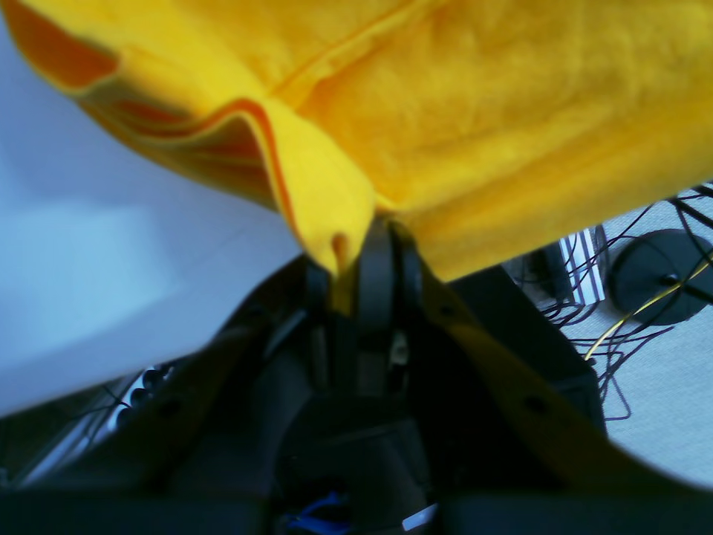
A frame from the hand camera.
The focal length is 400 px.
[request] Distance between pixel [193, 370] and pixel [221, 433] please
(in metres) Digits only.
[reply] 0.013
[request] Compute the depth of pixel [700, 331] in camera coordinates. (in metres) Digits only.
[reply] 0.936
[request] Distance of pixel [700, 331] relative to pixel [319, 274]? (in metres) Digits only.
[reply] 1.184
